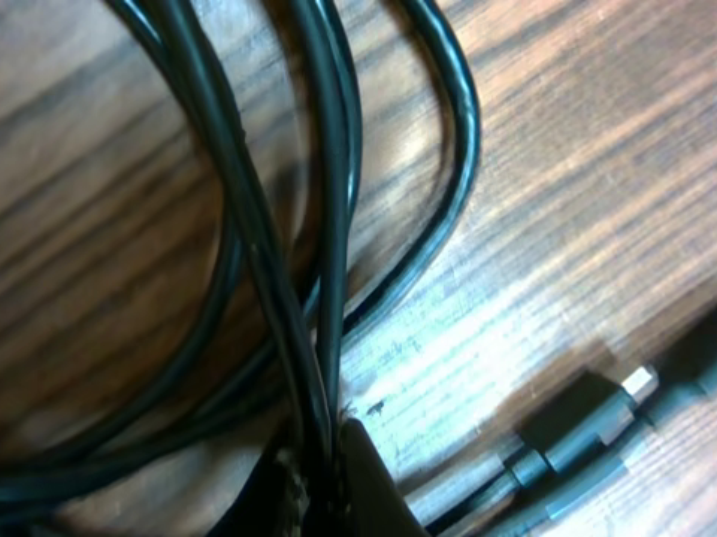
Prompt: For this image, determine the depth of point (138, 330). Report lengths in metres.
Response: 0.085 m

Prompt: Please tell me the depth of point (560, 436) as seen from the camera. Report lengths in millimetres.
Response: 111 mm

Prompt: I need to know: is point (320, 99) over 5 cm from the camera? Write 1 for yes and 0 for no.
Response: 1

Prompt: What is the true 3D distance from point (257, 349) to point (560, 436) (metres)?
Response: 0.072 m

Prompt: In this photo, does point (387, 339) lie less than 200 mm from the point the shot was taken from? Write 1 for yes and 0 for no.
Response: 1

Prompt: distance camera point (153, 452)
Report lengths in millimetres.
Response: 88 mm

